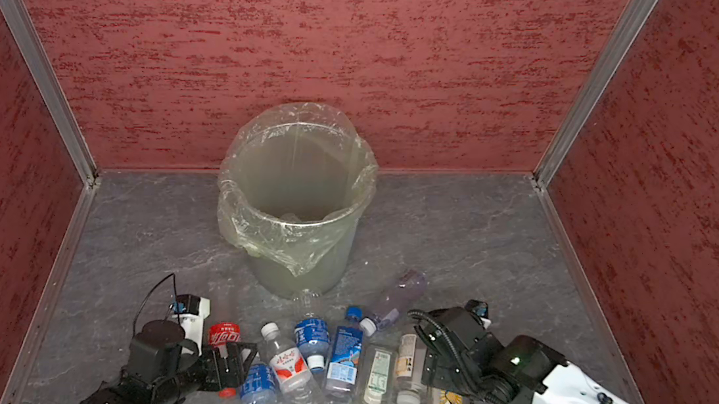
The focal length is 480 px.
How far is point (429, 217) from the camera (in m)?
1.16
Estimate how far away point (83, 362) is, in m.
0.92
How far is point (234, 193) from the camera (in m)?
0.82
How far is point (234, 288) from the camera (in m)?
1.01
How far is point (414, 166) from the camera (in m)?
1.26
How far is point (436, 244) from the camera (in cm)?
110.3
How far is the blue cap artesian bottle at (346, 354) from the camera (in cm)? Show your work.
Opposite edges: (338, 401), (353, 307)
True size ≈ 18.3 cm
Size in the image = √((353 − 338)² + (401 − 307)²) = 95 px
Depth = focal length × true size ÷ size in the image = 480 × 18.3 ÷ 95 = 92.5 cm
